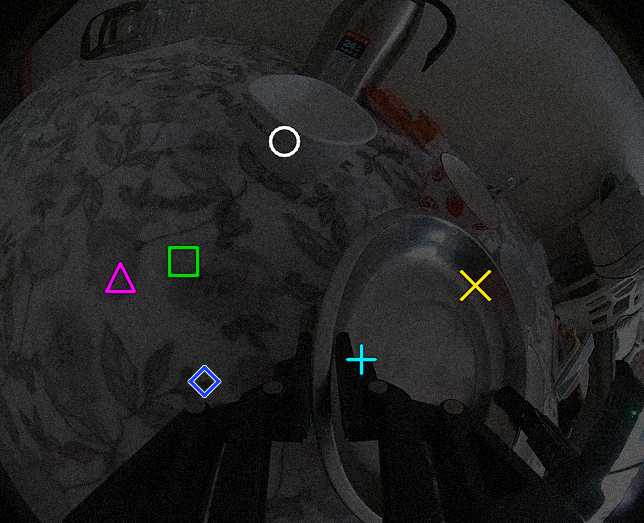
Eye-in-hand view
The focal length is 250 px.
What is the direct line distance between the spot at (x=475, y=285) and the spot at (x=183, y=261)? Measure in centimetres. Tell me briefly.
About 24.1 cm.
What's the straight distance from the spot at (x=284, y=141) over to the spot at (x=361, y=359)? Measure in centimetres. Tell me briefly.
Close to 14.9 cm.
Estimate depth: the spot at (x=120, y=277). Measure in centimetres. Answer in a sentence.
It's roughly 12.0 cm from the lens.
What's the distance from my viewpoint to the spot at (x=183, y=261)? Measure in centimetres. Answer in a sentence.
The spot at (x=183, y=261) sits about 14.3 cm away.
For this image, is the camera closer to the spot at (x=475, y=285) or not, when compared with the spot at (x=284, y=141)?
No
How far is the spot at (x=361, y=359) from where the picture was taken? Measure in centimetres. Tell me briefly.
9.6 cm.
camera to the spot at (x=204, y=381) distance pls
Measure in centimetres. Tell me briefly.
Somewhere near 12.3 cm.
